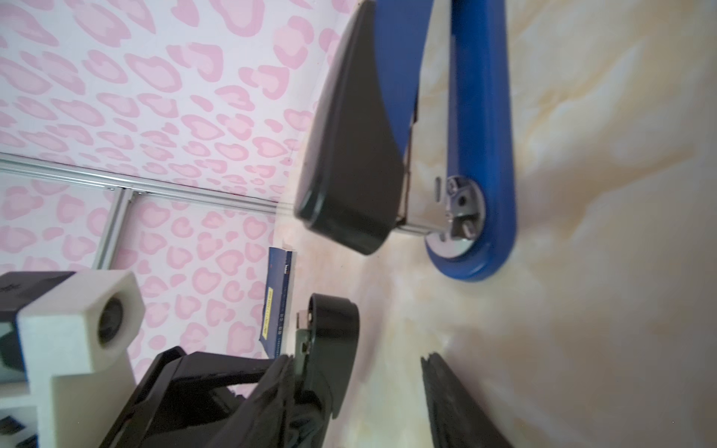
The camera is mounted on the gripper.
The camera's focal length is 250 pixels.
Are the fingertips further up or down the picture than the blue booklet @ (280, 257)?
The fingertips are further down in the picture.
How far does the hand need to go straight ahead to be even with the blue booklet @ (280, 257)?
Roughly 34 centimetres ahead of the tips.
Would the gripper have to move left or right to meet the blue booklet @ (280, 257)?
I'd say left.
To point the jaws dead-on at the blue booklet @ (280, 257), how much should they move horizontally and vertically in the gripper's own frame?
Shift 14 centimetres left and 18 centimetres down.
